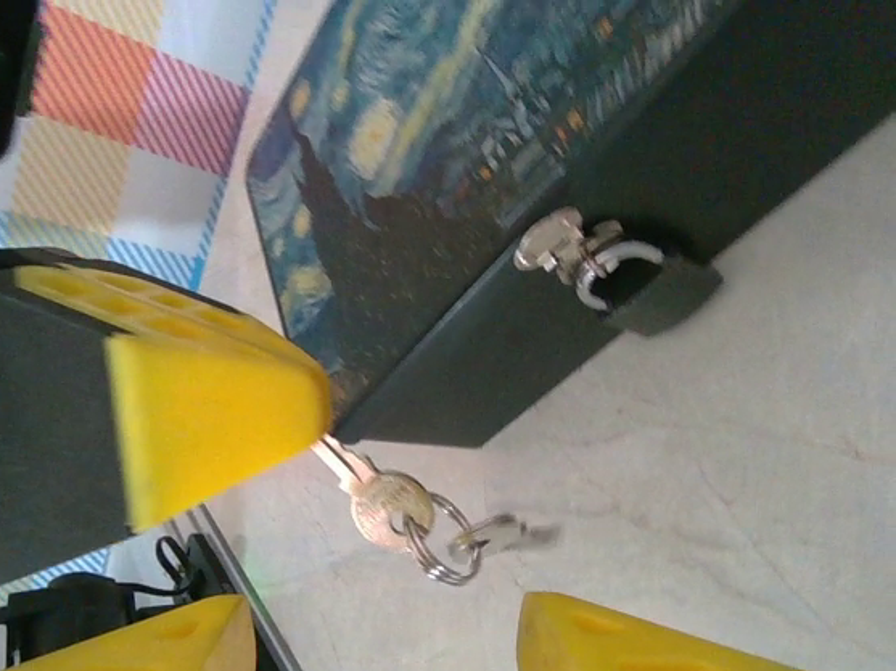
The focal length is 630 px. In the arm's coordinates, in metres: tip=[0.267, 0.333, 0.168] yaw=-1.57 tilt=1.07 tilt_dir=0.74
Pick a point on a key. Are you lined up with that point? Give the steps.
Key: at (383, 498)
Where the gripper would land if lowered vertically: (791, 581)
Offset right in the image: about -0.020 m
Offset up in the image: about 0.020 m
Image right, in the arm's axes = (cos(yaw), sin(yaw)) = (cos(-1.57), sin(-1.57)) = (0.001, -1.000)
Image up, in the arm's axes = (-sin(yaw), cos(yaw)) = (1.000, 0.001)
Move = offset right * image right + offset up * image up = -0.020 * (0.001, -1.000) + 0.020 * (1.000, 0.001) = (0.020, 0.020) m
Goal = tip + move = (0.267, 0.333) + (0.020, 0.020) = (0.287, 0.353) m
Distance to move = sqrt(0.020^2 + 0.020^2) = 0.028 m
Lined up (within 0.02 m)? 0.028 >= 0.02, so no
